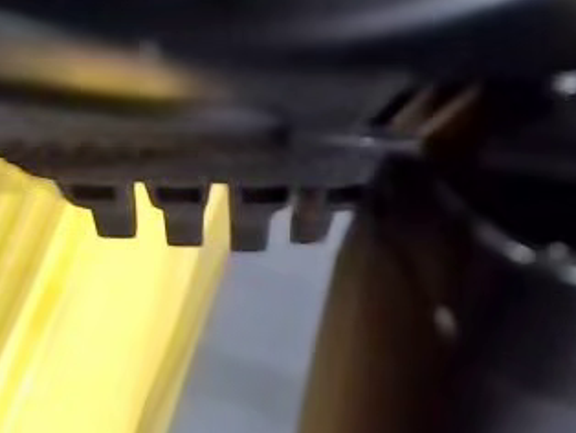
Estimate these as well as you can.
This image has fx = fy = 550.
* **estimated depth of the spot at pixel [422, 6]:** 0.047 m
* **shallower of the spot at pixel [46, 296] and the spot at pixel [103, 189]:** The spot at pixel [103, 189]
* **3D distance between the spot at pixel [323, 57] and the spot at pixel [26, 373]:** 0.192 m
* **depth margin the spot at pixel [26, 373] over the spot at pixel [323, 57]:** 0.145 m
